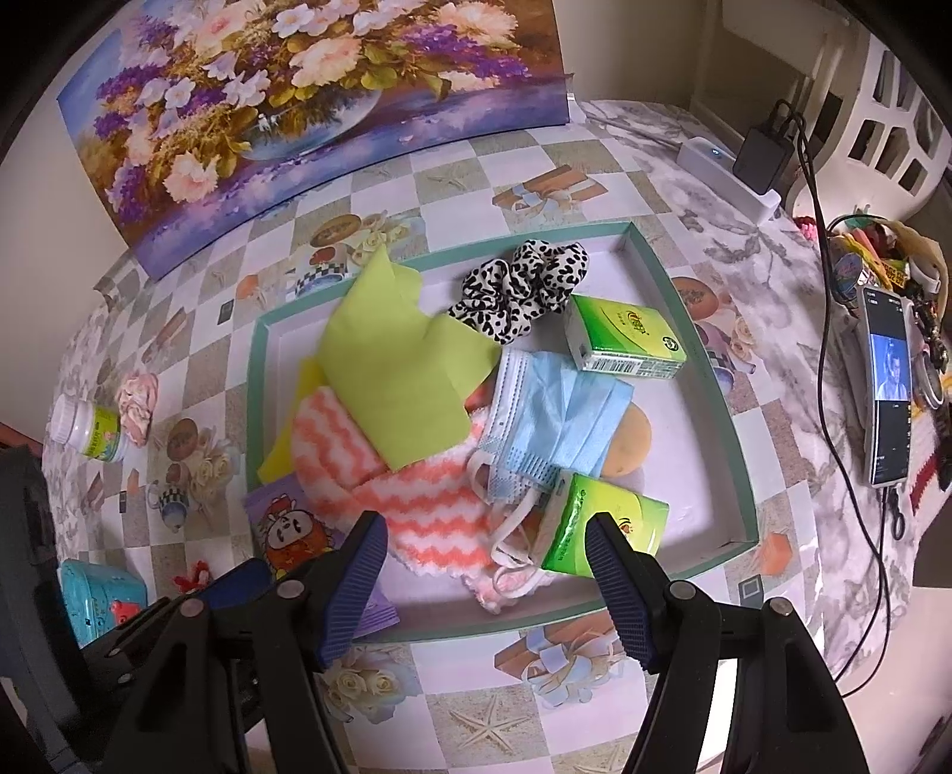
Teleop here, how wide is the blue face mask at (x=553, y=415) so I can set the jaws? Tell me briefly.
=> Close to 6.3 centimeters.
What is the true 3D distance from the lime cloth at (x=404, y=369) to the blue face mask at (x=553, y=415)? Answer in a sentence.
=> I'd say 8.1 centimeters.
